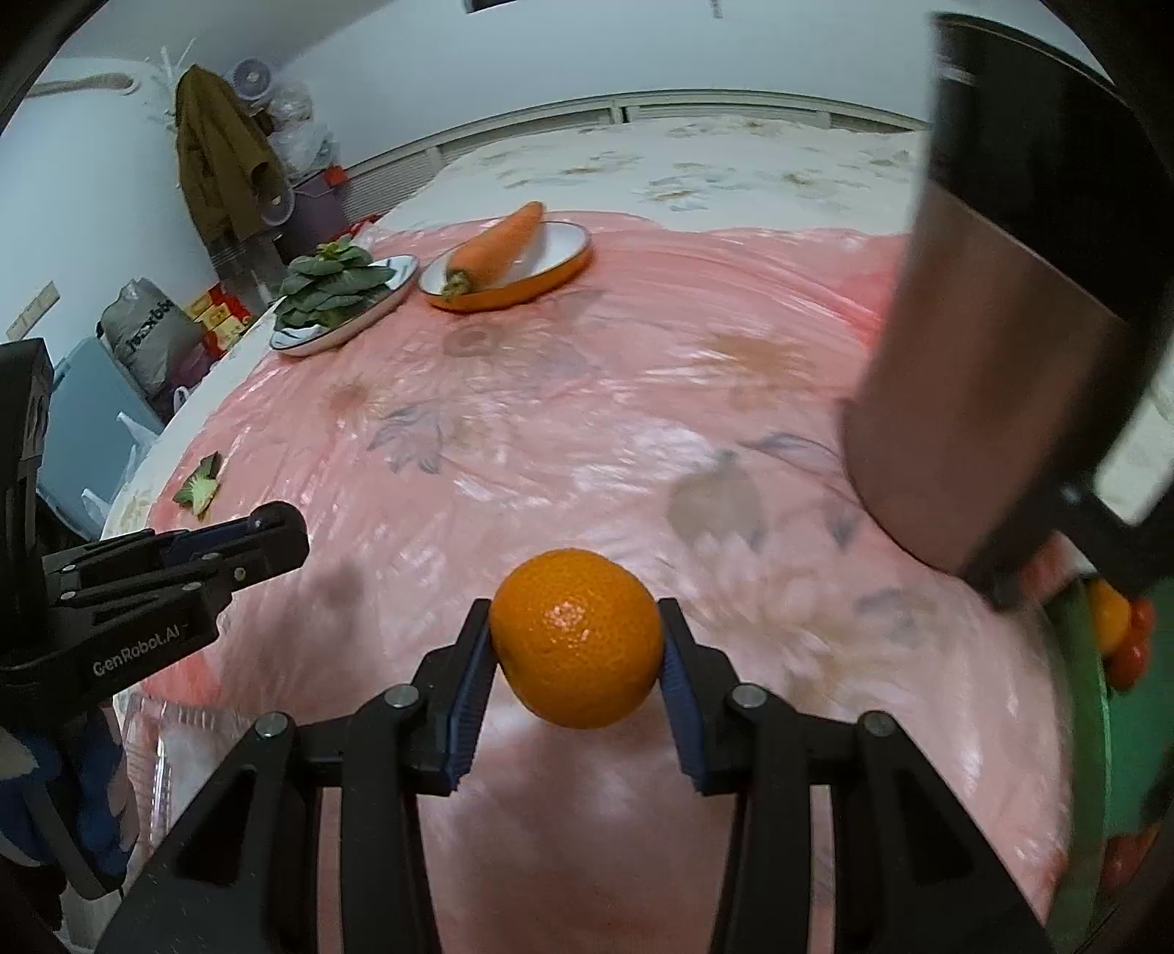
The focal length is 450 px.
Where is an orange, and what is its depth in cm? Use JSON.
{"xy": [572, 621], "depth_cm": 9.0}
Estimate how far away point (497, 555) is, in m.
0.203
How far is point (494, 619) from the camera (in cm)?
10.3
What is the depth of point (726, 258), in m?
0.327
